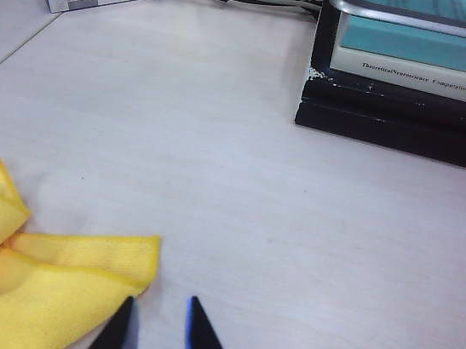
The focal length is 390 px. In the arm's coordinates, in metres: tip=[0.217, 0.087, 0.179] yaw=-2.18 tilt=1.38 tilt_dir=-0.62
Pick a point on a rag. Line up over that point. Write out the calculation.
Rag: at (24, 288)
Going straight down, the gripper lands: below the image
Gap right in the image ~ -0.091 m
Gap up in the image ~ 0.072 m
Image right, in the arm's axes = (cos(yaw), sin(yaw)) = (cos(-2.18), sin(-2.18)) = (-0.572, -0.820)
Image up, in the arm's axes = (-sin(yaw), cos(yaw)) = (0.820, -0.572)
Move = gap right * image right + gap up * image up = -0.091 * (-0.572, -0.820) + 0.072 * (0.820, -0.572) = (0.111, 0.033) m
Target = tip + move = (0.217, 0.087) + (0.111, 0.033) = (0.328, 0.120) m
Length of the move = sqrt(0.111**2 + 0.033**2) = 0.116 m
Already lined up (within 0.02 m)? 0.116 >= 0.02, so no
